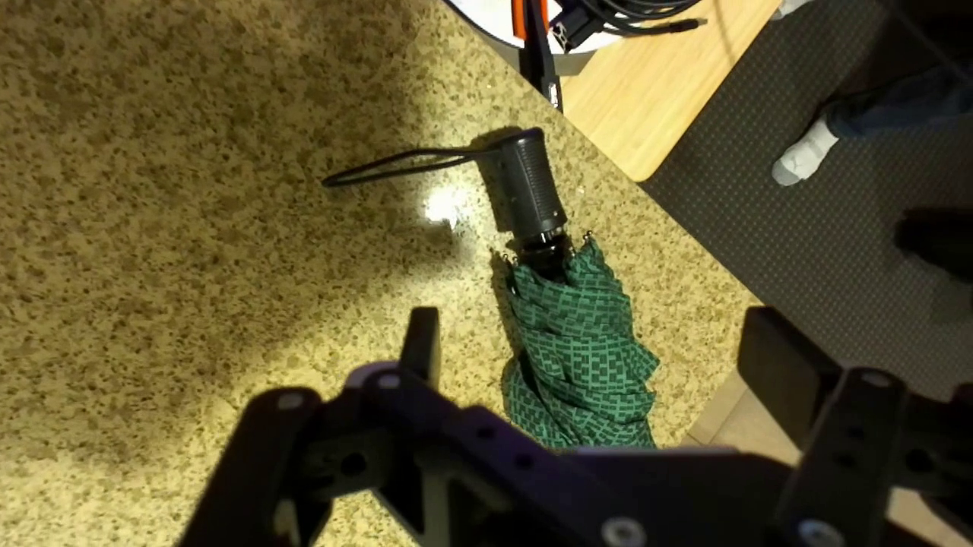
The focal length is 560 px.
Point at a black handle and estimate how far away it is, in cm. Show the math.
Pixel: (532, 200)
Edge pixels: (514, 135), (541, 234)
Apparent size = sqrt((541 - 514)^2 + (234 - 135)^2) = 103 px
Real size ≈ 5.7 cm
Depth = focal length * real size / apparent size = 560 * 5.7 / 103 = 31.0 cm
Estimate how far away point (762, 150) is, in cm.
140.5
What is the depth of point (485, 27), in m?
0.449
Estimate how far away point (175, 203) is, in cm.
29.3
